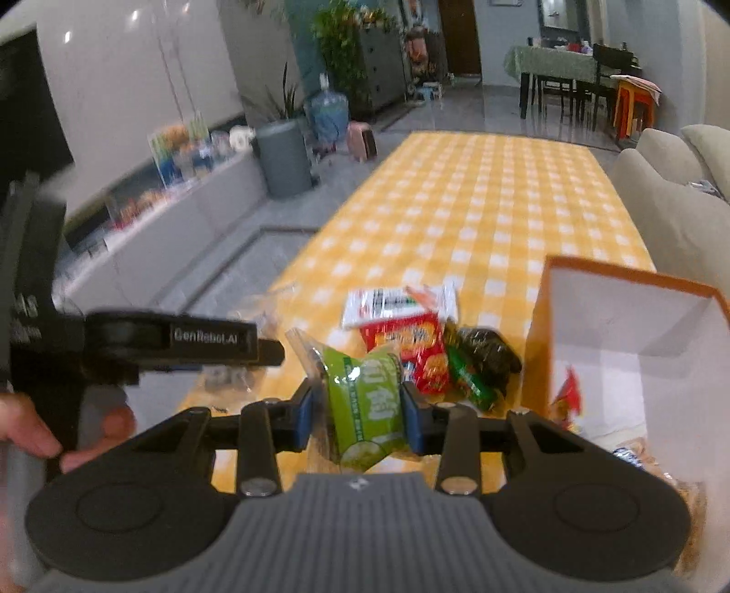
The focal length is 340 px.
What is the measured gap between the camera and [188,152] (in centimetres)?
139.3

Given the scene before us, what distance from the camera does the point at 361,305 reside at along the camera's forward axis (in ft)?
1.38

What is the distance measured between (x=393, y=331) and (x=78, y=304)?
3.986 feet

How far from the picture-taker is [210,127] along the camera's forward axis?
1596 mm

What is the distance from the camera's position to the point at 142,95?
3.824 ft

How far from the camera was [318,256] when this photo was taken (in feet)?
1.75

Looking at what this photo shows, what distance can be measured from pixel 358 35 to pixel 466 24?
2.63 meters

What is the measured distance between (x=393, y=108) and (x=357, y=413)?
12.713 feet

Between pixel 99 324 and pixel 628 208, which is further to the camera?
pixel 628 208

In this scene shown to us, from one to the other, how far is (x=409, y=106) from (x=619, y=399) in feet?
12.46

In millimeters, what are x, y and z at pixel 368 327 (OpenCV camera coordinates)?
(9, 25, 379)

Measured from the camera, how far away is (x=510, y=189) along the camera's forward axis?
2.017 feet

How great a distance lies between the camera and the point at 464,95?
3614mm

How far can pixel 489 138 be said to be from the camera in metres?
0.89

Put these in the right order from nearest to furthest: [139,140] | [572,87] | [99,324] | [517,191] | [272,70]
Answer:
[99,324] → [517,191] → [139,140] → [272,70] → [572,87]

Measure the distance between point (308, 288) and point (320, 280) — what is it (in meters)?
0.02

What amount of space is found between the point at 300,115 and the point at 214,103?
2.821 ft

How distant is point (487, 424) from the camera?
8.3cm

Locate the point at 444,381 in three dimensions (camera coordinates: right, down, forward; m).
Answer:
(0.076, 0.069, 0.297)

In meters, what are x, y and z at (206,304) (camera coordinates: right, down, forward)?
(-0.576, -0.003, 1.189)

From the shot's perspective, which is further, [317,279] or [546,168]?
[546,168]

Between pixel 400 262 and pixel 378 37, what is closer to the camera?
pixel 400 262

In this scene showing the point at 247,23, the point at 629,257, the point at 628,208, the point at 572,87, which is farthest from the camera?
the point at 572,87
